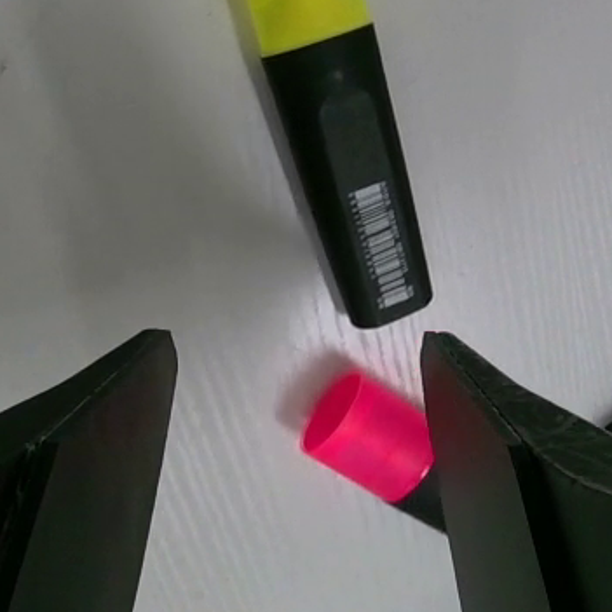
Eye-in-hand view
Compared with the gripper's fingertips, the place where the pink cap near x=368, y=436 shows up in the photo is lower.
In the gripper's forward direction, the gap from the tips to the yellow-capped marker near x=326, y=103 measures 46 mm.
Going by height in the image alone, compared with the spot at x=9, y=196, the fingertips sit lower.
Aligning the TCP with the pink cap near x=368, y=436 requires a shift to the right.
